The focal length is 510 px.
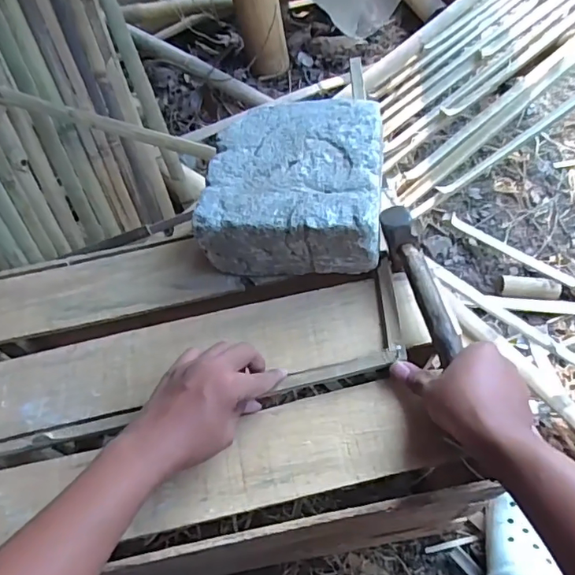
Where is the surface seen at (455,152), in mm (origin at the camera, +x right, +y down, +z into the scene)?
(296, -237, 894)

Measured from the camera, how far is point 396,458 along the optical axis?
475 millimetres

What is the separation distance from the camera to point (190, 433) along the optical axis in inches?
16.67

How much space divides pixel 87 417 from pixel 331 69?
1.004 metres

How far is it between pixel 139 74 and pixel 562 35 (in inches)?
27.58

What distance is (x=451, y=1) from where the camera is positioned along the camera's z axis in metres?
1.141

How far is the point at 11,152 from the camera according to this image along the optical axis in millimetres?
858

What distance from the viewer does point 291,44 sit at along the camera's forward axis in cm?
124.7

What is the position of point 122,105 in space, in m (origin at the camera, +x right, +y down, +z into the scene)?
(-0.286, -0.316, 0.882)

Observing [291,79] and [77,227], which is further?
[291,79]

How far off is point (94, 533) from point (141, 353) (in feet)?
0.733

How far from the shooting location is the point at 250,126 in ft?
1.969

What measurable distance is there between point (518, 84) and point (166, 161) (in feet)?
2.043

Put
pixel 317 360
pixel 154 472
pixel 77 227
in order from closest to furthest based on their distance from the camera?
pixel 154 472 → pixel 317 360 → pixel 77 227

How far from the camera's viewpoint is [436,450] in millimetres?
464

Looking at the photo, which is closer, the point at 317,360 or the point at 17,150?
the point at 317,360

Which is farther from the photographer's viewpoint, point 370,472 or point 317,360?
point 317,360

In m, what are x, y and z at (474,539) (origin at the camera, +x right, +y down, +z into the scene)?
(0.272, 0.366, 0.738)

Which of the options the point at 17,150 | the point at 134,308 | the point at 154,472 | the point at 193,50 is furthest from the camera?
the point at 193,50

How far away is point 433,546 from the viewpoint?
74.9cm

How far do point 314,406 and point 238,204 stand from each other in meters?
0.224

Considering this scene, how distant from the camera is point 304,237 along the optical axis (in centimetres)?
52.4

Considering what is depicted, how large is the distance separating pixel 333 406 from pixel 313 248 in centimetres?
16.4
